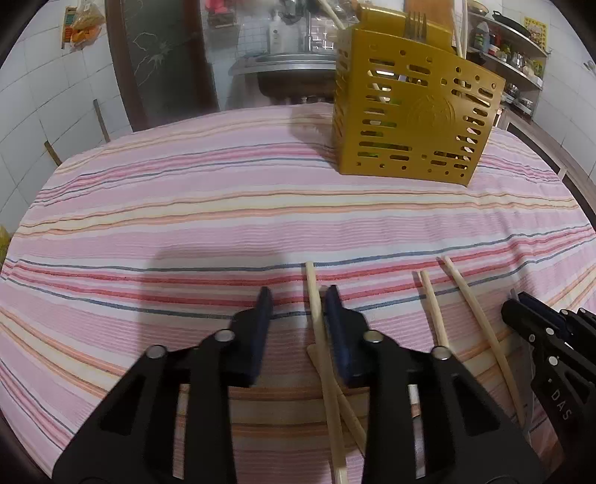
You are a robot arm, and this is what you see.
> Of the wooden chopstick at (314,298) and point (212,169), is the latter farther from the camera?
Yes.
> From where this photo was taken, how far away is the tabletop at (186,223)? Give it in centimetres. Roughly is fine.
About 16 cm from the camera.
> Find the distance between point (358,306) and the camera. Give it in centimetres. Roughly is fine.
That's 12 cm.
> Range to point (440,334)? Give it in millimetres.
About 103 mm.
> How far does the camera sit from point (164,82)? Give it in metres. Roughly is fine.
It's roughly 1.00 m from the lens.
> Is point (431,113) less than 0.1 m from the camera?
No.
